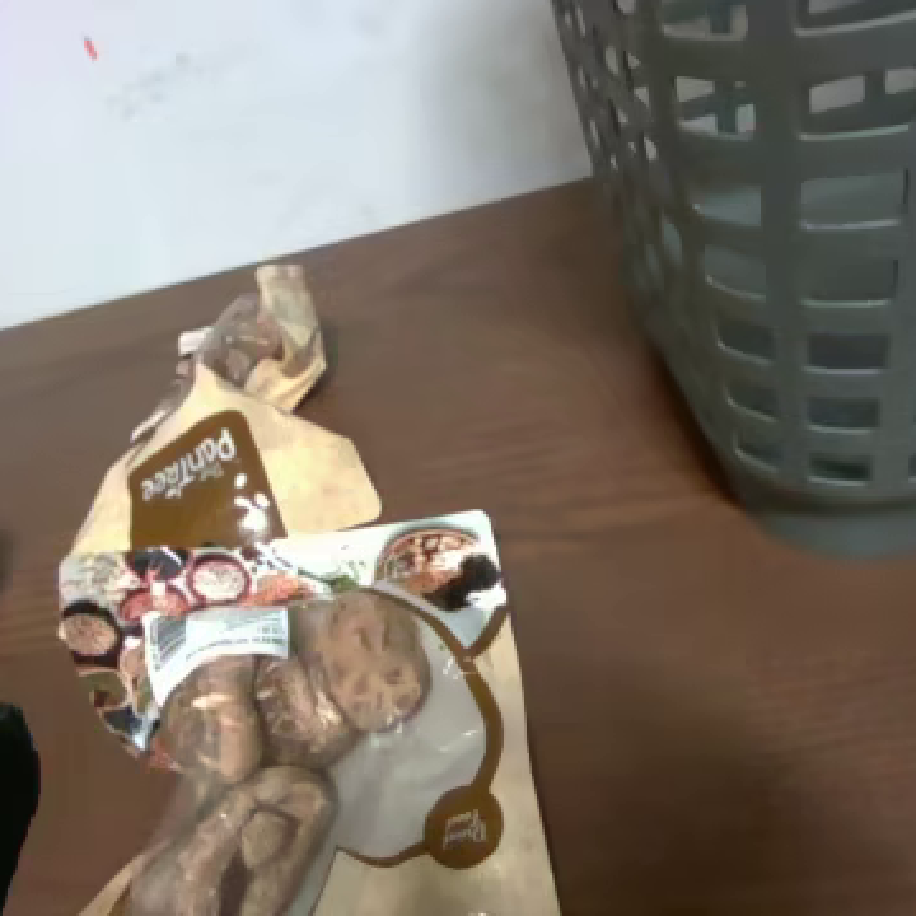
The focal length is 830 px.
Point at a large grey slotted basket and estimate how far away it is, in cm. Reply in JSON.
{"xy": [914, 179], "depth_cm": 17.4}
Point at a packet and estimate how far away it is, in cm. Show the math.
Location: (314, 688)
Endpoints: (126, 740), (522, 711)
Apparent size = sqrt((522 - 126)**2 + (740 - 711)**2) = 397 px
True size ~ 12.7 cm
Depth = focal length * true size / apparent size = 830 * 12.7 / 397 = 26.6 cm
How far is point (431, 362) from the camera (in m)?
0.461
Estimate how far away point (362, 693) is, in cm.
26.8
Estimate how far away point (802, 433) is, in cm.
24.5
